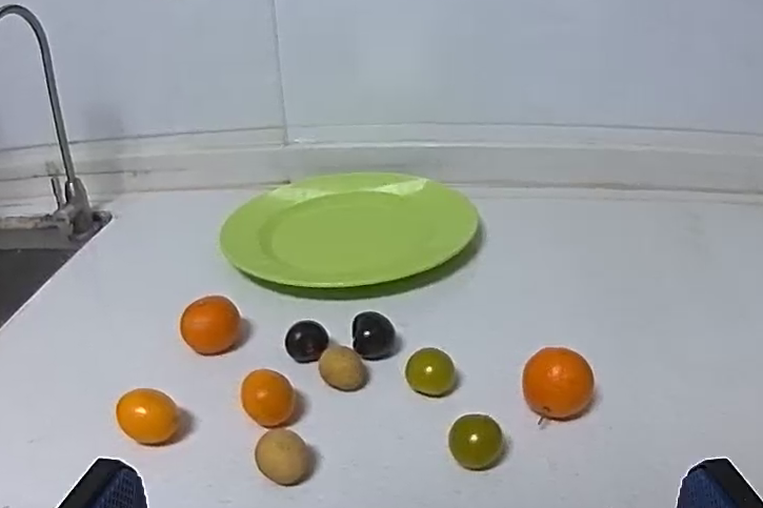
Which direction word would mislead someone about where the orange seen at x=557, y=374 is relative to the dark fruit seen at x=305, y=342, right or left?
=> left
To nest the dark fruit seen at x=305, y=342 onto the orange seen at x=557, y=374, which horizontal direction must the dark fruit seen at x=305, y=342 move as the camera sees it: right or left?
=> right
